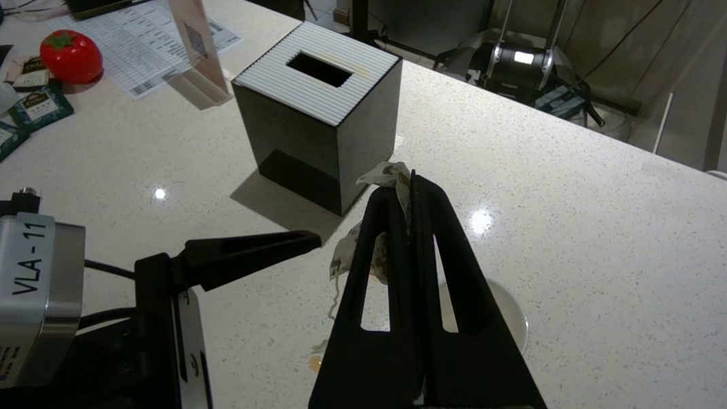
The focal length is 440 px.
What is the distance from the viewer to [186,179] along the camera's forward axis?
23.11 inches

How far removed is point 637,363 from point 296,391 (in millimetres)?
338

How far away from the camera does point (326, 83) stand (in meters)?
0.484

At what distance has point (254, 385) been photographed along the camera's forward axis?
428mm

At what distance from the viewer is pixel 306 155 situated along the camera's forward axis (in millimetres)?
482

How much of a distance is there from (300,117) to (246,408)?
0.938ft

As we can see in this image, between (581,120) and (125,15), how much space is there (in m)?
1.359

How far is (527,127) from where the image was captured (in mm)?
625

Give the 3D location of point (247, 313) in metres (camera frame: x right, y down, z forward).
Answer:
(-0.125, 0.118, 0.473)

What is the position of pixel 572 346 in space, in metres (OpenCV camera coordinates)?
(0.213, 0.145, 0.437)

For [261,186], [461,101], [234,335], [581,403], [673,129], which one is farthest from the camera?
[673,129]

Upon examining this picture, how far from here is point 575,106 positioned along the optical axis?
1438mm

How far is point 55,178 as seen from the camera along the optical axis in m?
0.592

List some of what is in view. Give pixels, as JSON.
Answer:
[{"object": "tea bag", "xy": [384, 173]}]

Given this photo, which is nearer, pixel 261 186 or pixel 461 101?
pixel 261 186

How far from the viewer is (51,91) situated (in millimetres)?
678

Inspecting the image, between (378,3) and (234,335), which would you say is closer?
(234,335)

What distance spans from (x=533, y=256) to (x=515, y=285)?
0.150ft
